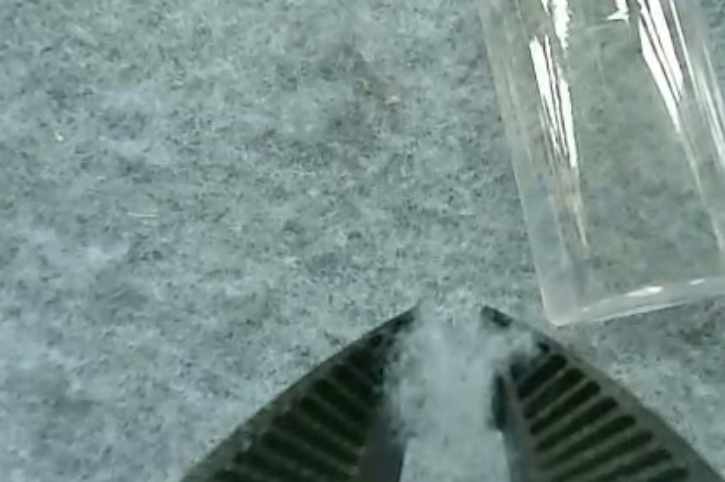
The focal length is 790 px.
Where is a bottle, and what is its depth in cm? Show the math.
Location: (642, 219)
Endpoints: (494, 74), (700, 28)
Span in pixels = √((700 − 494)² + (74 − 28)²) = 211 px
Actual span ≈ 4.8 cm
Distance from the camera = focal length × actual span ÷ span in pixels = 790 × 4.8 ÷ 211 = 18.0 cm
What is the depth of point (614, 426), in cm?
10.5
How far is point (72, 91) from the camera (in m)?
0.176
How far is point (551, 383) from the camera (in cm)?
11.7
